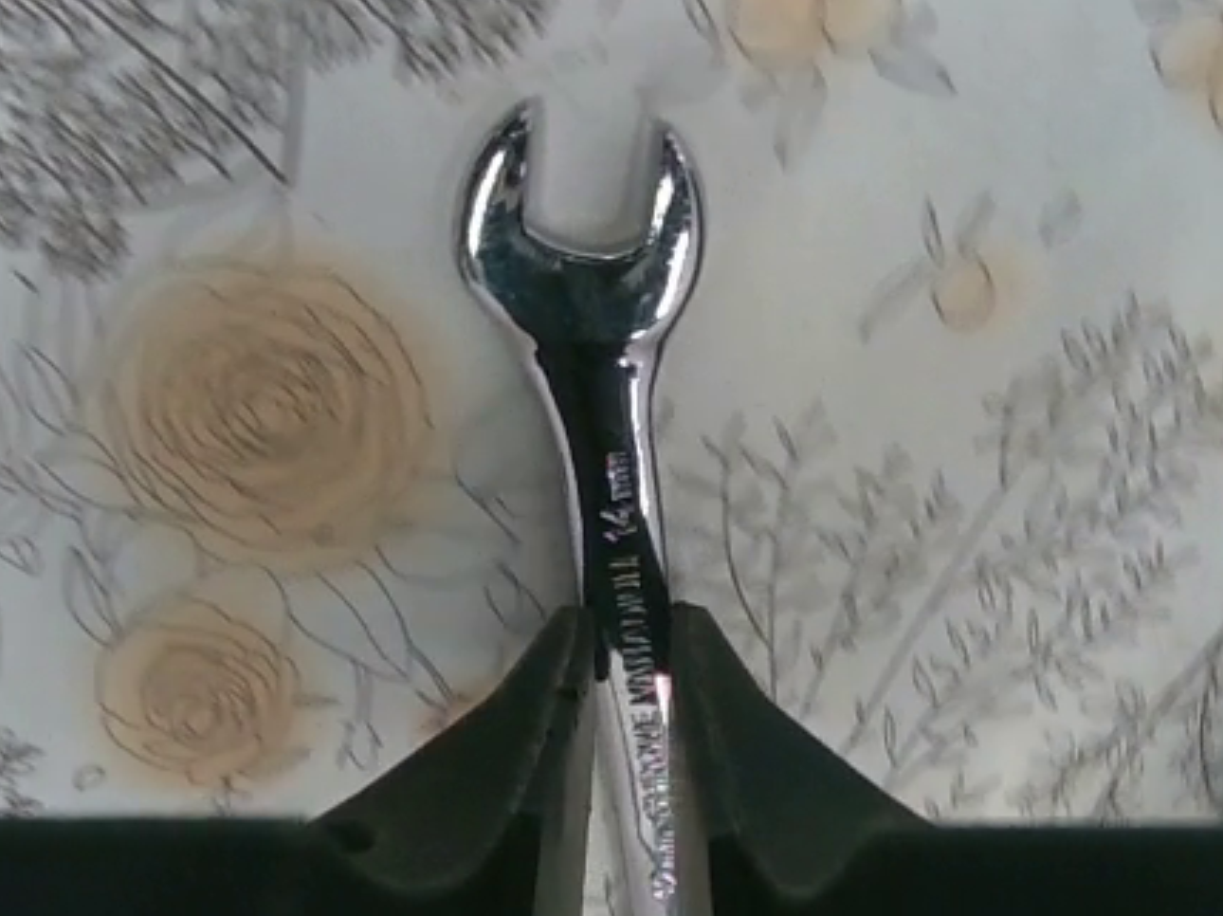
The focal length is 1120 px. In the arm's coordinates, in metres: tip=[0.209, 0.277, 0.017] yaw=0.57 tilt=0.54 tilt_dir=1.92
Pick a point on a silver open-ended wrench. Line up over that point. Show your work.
Silver open-ended wrench: at (593, 317)
Where the gripper would land: (629, 625)
Error right in the image ≈ -0.004 m
Error up in the image ≈ 0.042 m
Image right, in the arm's axes = (cos(yaw), sin(yaw)) = (cos(0.57), sin(0.57)) = (0.842, 0.540)
Image up, in the arm's axes = (-sin(yaw), cos(yaw)) = (-0.540, 0.842)
Move = error right · image right + error up · image up = -0.004 · (0.842, 0.540) + 0.042 · (-0.540, 0.842) = (-0.026, 0.033) m
New position = tip + move = (0.209, 0.277) + (-0.026, 0.033) = (0.183, 0.310) m
Length of the move = √((-0.026)² + 0.033²) = 0.042 m
Lined up to begin with (within 0.02 m)? 0.042 ≥ 0.02, so no
